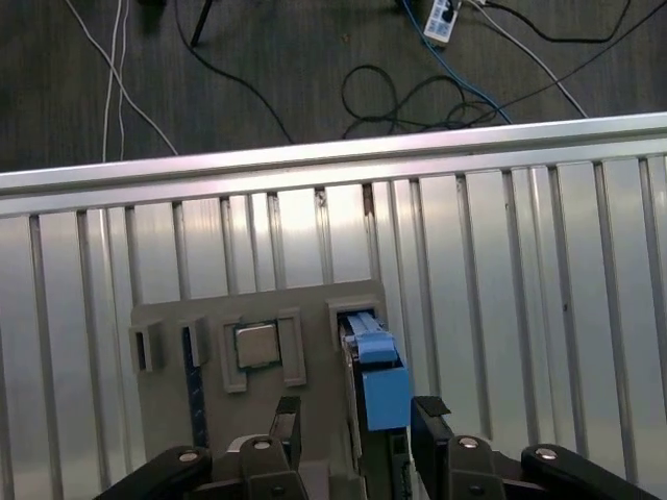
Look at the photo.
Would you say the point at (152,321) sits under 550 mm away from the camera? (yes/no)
Yes.
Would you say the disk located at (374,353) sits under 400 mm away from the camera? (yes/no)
Yes.
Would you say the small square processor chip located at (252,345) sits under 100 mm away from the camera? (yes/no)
No.
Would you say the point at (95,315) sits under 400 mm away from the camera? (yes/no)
Yes.
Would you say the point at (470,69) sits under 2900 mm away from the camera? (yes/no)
Yes.
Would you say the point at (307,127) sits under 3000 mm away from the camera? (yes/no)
Yes.
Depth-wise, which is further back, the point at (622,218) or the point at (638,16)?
The point at (638,16).
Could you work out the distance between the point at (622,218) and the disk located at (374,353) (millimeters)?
About 295 mm.
